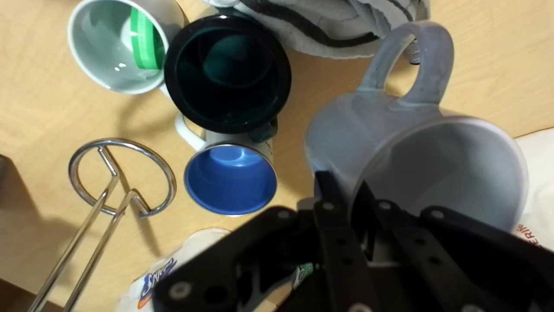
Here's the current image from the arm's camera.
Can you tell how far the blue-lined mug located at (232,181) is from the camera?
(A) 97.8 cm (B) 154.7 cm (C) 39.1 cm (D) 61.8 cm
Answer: (C) 39.1 cm
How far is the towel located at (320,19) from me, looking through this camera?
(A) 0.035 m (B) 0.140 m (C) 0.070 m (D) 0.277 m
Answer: (D) 0.277 m
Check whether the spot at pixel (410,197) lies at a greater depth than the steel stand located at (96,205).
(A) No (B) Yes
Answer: (A) No
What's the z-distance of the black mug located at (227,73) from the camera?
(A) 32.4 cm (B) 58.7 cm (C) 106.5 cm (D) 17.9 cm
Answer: (A) 32.4 cm
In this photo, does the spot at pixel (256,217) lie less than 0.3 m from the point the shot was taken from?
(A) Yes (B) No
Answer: (A) Yes
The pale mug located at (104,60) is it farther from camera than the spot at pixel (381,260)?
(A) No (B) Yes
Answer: (B) Yes
